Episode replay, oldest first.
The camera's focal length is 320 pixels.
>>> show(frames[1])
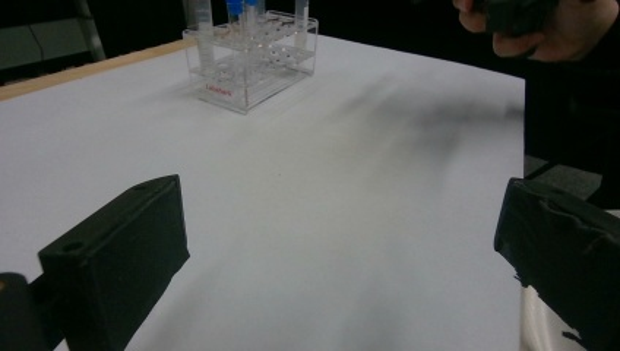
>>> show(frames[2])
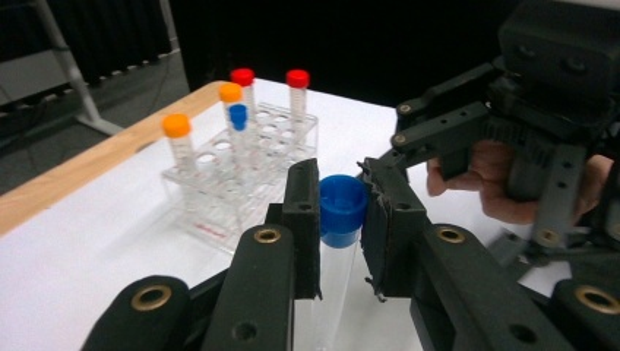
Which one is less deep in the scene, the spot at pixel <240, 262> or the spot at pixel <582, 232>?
The spot at pixel <240, 262>.
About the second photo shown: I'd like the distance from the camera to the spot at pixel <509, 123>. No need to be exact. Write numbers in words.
Sixteen centimetres.
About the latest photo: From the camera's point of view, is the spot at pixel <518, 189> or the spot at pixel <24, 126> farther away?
The spot at pixel <24, 126>.
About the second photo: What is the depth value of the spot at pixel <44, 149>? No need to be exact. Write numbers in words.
One hundred forty-eight centimetres.
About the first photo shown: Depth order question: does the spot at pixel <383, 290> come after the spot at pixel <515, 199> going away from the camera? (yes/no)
Yes.
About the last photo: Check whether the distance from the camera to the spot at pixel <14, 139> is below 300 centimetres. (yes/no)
Yes.
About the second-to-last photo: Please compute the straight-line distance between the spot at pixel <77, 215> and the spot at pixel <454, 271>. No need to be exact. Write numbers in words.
Twenty-five centimetres.
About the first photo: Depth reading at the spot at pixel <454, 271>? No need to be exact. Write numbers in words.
Twenty centimetres.
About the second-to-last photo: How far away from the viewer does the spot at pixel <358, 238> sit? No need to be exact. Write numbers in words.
Twenty-two centimetres.
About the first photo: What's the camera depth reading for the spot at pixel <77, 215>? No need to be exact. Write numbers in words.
Twenty-two centimetres.
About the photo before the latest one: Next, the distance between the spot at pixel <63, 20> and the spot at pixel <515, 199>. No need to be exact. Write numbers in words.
One hundred ninety-five centimetres.
